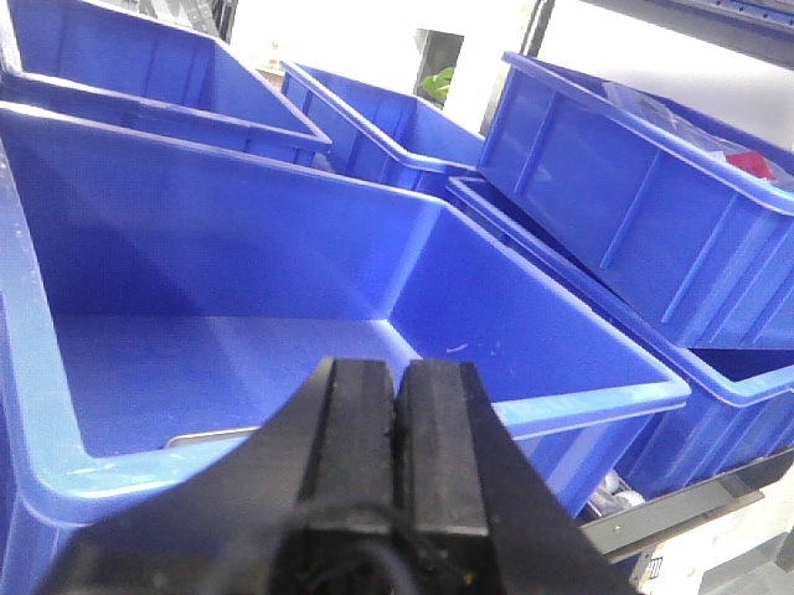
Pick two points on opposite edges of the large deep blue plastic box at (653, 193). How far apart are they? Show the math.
Actual size ≈ 16.7 cm
Opposite edges: (602, 279), (685, 141)
Size in pixels = √((685 - 602)² + (279 - 141)²) = 161 px
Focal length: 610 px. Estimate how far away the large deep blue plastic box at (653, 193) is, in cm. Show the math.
Distance from the camera = focal length × actual size / size in pixels = 610 × 16.7 / 161 = 63.3 cm
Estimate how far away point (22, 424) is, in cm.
20.4
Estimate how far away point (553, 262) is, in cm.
70.0
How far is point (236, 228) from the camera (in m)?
0.566
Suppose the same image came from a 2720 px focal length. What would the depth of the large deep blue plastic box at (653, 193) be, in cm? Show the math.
Distance from the camera = focal length × actual size / size in pixels = 2720 × 16.7 / 161 = 282.1 cm
